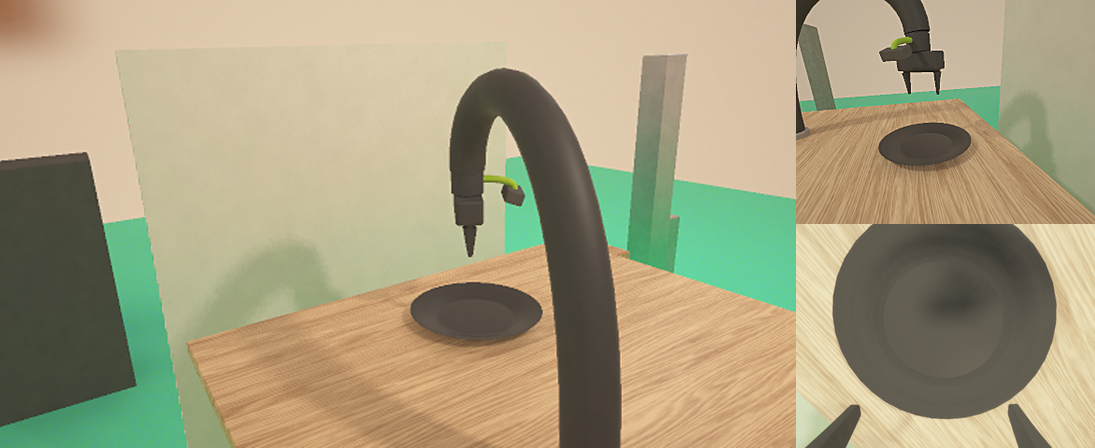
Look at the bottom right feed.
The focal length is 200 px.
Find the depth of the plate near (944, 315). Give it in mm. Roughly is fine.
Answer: roughly 250 millimeters
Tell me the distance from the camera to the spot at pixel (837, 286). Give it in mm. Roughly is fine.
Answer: roughly 229 millimeters
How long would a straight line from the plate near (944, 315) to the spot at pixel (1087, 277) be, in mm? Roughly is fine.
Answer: roughly 174 millimeters
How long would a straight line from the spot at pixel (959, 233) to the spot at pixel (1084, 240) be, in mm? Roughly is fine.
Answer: roughly 139 millimeters
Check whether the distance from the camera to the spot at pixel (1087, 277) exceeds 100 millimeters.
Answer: yes
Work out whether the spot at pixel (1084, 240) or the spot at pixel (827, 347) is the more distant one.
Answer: the spot at pixel (827, 347)
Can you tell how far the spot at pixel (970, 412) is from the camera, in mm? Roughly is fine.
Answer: roughly 274 millimeters
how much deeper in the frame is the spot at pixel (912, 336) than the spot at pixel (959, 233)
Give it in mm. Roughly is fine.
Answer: roughly 49 millimeters
